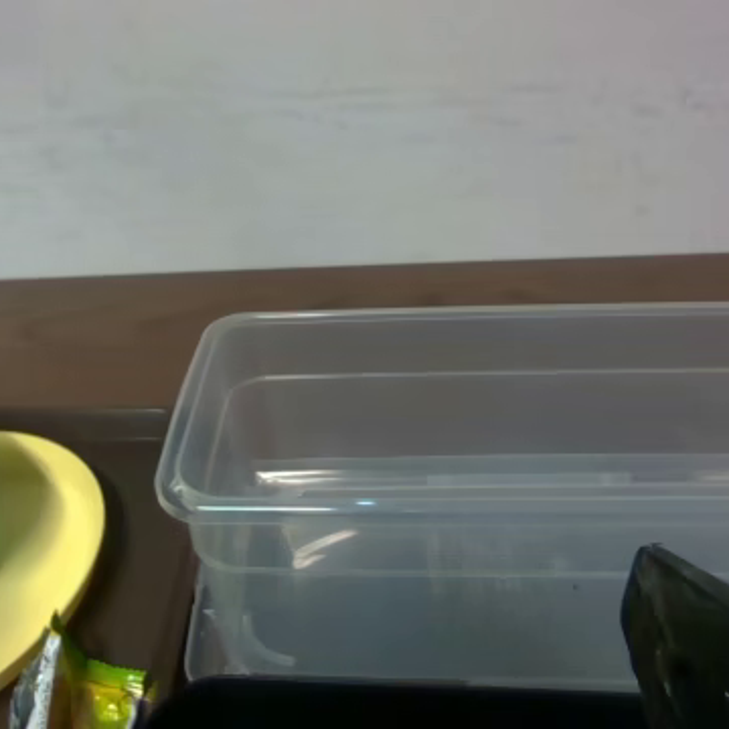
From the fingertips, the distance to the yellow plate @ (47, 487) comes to twenty-nine centimetres.
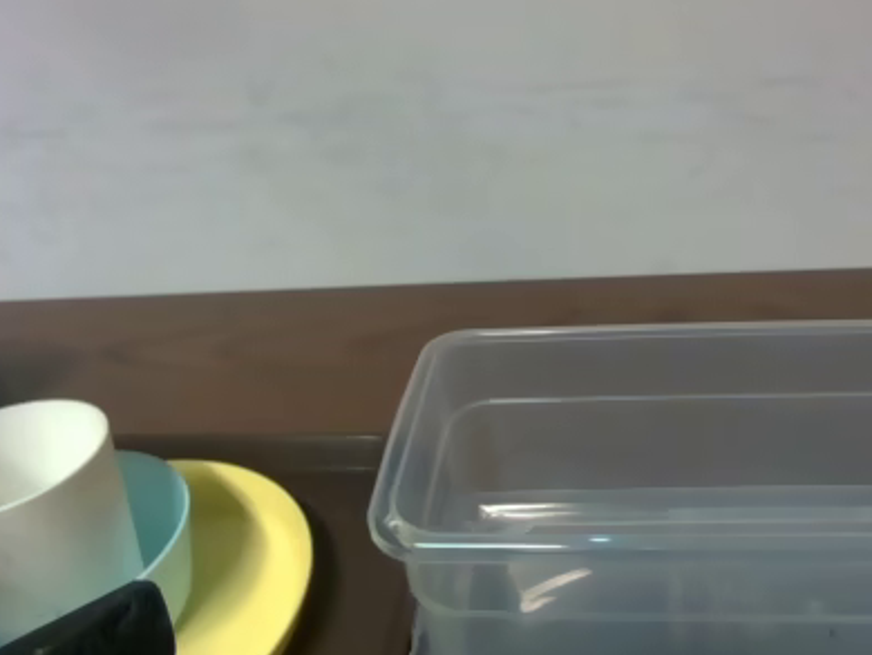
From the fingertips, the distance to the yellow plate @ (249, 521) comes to twenty-nine centimetres.
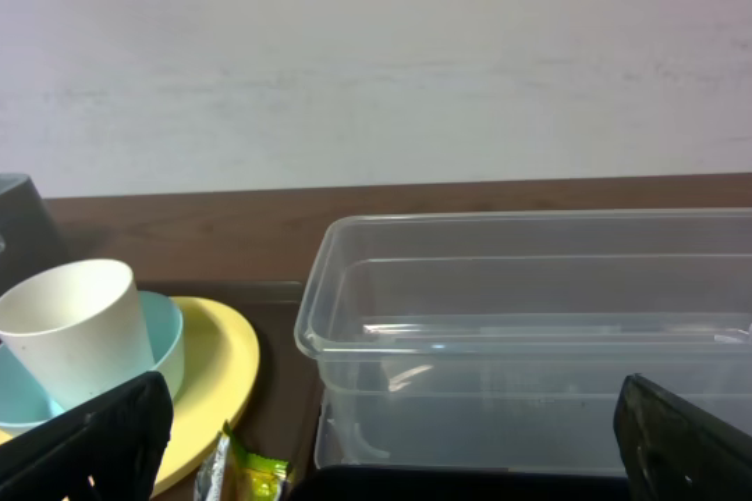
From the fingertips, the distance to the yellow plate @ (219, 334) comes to twenty-nine centimetres.
